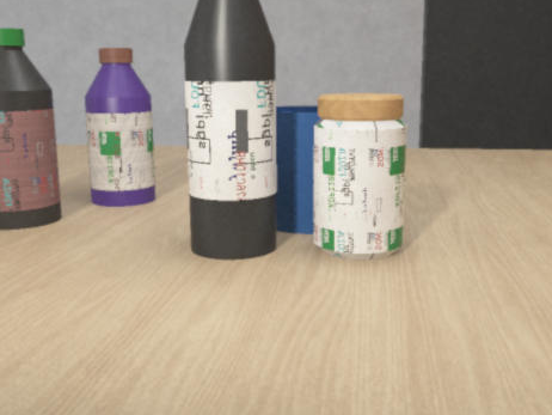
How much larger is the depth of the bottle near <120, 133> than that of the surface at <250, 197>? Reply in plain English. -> 15.7 cm.
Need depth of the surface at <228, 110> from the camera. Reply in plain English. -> It's about 40.5 cm away.
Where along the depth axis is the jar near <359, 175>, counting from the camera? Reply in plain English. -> Somewhere near 40.7 cm.
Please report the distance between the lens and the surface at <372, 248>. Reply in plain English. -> Around 41.7 cm.
